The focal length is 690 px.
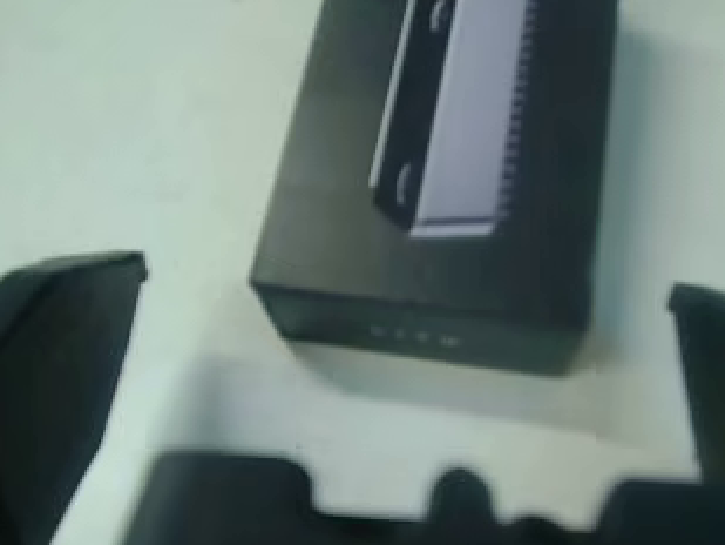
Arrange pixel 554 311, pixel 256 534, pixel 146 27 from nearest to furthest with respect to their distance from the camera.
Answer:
pixel 256 534 < pixel 554 311 < pixel 146 27

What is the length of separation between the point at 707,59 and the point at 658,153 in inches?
1.50

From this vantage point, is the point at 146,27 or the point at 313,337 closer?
the point at 313,337

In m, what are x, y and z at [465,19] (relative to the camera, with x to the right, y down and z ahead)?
(0.021, -0.051, 0.144)

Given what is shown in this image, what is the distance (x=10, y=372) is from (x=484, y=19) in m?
0.109

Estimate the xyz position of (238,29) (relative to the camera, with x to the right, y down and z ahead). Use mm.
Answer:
(-35, -68, 206)

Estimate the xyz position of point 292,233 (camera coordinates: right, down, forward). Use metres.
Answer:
(-0.013, -0.007, 0.130)

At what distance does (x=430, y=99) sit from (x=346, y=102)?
0.017 metres

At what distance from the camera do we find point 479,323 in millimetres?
120

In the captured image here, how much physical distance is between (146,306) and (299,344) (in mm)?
35

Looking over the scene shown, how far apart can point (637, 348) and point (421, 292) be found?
0.156ft

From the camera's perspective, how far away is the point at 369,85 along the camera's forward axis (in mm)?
141

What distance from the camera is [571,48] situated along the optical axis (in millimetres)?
138

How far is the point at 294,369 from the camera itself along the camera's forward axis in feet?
0.452

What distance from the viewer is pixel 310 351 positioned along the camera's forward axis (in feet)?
0.459

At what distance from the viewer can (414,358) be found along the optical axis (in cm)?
13.6

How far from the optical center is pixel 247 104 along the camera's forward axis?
18.7 centimetres

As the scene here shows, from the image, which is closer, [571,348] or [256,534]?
[256,534]

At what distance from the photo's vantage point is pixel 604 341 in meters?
0.135

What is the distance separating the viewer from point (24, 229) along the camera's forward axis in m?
0.167

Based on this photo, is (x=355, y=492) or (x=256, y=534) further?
(x=355, y=492)

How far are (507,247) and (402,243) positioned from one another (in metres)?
0.019

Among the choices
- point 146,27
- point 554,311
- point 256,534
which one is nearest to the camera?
point 256,534
